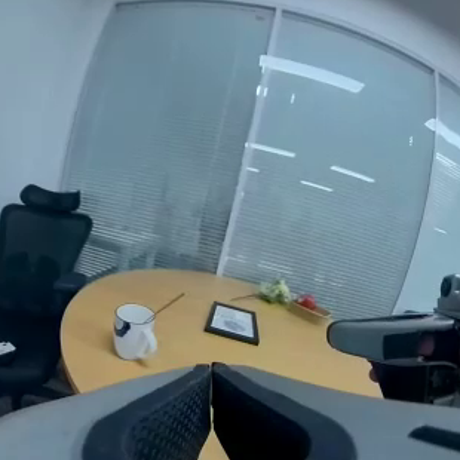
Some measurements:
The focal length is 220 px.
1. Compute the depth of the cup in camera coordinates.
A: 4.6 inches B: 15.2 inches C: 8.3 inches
B
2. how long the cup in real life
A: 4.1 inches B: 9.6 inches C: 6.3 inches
A
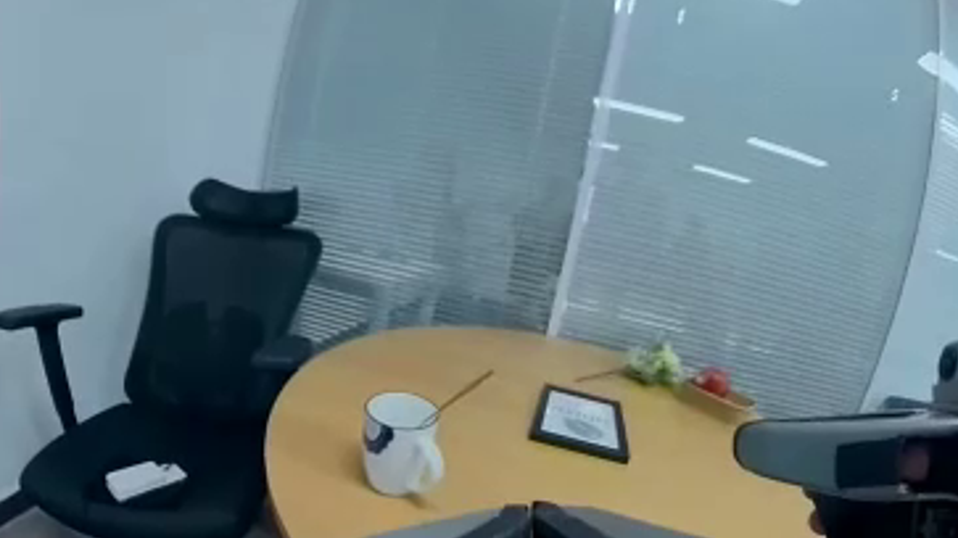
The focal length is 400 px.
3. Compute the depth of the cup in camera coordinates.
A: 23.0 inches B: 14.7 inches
B
